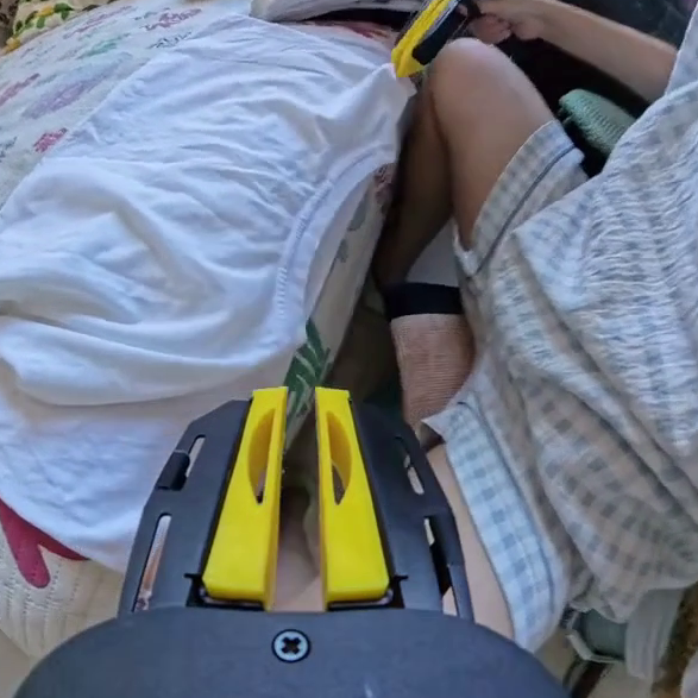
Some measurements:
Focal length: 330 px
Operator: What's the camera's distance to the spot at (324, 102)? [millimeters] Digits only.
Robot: 291
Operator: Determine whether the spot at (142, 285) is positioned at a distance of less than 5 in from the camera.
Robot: Nope
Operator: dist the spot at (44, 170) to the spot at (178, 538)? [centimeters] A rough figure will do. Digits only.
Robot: 42
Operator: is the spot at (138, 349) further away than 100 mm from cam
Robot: Yep
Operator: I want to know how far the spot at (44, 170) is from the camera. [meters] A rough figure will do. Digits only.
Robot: 0.23
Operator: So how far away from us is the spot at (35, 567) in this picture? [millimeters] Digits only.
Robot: 109
